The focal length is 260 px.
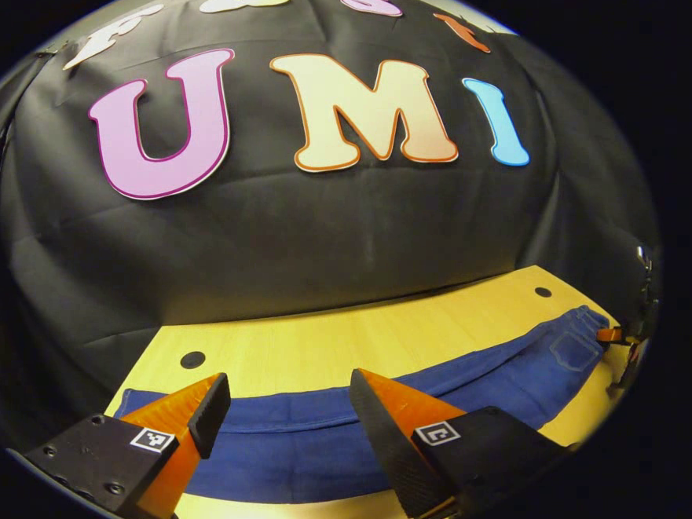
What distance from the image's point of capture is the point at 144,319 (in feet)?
1.485

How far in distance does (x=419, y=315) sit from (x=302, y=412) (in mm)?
332

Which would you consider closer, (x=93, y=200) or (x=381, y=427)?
(x=381, y=427)

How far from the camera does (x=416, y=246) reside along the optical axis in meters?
0.512

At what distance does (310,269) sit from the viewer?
0.476 metres

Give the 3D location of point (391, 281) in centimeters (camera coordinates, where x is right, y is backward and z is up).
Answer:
(10.0, -53.7, -5.2)

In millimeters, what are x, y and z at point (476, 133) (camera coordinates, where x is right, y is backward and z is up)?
(313, -444, 313)

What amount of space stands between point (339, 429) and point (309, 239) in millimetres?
352

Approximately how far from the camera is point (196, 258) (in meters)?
0.412

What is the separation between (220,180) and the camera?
358mm

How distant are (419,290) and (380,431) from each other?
0.504m

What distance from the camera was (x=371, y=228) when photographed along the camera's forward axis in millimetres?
468

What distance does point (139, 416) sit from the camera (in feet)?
0.190

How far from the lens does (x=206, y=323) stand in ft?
1.659

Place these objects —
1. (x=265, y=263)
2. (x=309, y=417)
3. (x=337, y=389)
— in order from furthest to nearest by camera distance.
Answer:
(x=265, y=263) > (x=337, y=389) > (x=309, y=417)

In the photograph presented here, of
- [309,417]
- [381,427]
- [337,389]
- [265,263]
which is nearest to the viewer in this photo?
[381,427]

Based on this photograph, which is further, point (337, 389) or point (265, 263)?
point (265, 263)

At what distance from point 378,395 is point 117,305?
632 mm

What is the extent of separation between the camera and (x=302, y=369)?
1.253 feet

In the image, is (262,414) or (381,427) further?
(262,414)

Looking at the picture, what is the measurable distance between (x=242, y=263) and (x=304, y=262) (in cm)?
11.7

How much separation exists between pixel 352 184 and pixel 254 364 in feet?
1.325

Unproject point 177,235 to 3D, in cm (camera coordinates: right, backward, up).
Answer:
(-30.2, -38.2, 5.3)
